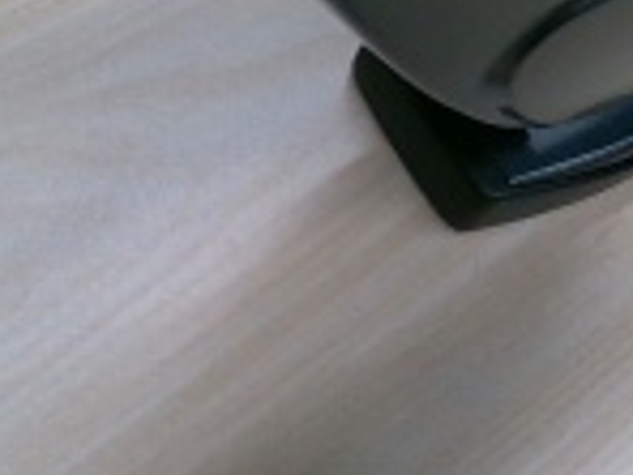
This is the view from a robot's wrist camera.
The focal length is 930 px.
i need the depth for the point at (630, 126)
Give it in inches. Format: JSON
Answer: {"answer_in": 7.5}
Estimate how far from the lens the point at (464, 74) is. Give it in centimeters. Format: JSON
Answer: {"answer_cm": 11.3}
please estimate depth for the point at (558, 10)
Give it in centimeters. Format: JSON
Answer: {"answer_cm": 10.9}
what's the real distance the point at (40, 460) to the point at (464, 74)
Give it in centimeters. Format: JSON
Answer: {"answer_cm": 9.7}
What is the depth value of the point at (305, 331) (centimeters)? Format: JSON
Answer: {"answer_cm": 17.4}
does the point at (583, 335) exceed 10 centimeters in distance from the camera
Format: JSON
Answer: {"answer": true}
